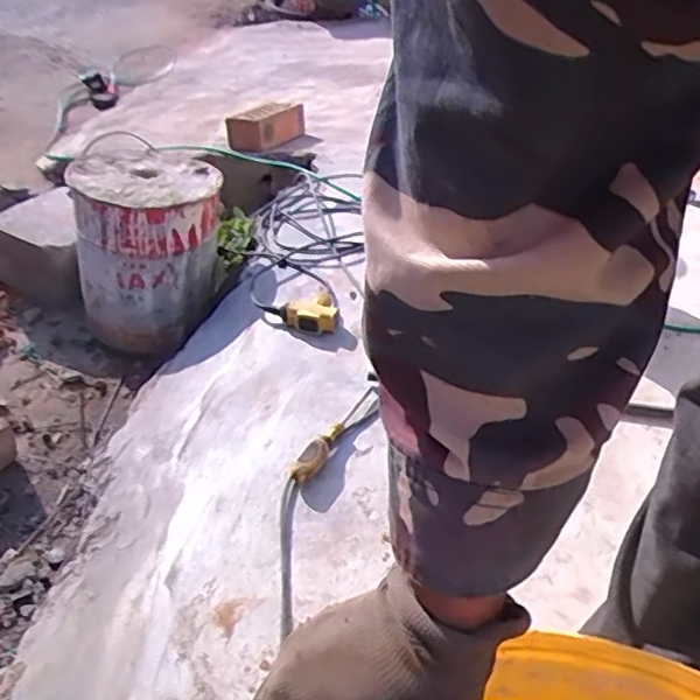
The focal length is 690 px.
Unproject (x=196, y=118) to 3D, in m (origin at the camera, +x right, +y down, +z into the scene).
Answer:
(-0.474, -0.715, 2.140)

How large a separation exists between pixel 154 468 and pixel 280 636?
0.327 meters

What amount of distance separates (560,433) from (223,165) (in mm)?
1762

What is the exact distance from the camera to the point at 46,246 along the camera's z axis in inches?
57.33

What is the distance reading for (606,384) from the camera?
0.926 ft

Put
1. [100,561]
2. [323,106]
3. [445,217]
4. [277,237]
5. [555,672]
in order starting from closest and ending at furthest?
[445,217] → [555,672] → [100,561] → [277,237] → [323,106]

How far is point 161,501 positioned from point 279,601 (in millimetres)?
225

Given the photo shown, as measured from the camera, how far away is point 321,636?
1.067 ft

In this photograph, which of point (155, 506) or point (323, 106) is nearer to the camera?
point (155, 506)

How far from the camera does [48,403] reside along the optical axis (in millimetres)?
1284

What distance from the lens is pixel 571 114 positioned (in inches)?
8.51

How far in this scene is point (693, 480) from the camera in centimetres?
55.7

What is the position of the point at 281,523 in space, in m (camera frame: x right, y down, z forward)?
(-0.084, 0.213, 0.851)

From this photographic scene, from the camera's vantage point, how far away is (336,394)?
1.051 metres

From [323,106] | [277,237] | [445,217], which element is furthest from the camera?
[323,106]

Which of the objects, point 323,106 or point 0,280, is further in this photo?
point 323,106

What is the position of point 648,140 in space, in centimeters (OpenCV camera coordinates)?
(9.7, -6.8, 22.5)

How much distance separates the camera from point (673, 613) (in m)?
0.581

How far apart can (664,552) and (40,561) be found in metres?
0.851

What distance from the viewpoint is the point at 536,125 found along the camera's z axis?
0.718 feet

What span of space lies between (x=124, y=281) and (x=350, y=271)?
17.03 inches

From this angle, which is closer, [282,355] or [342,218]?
[282,355]

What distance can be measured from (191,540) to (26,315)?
85.3cm
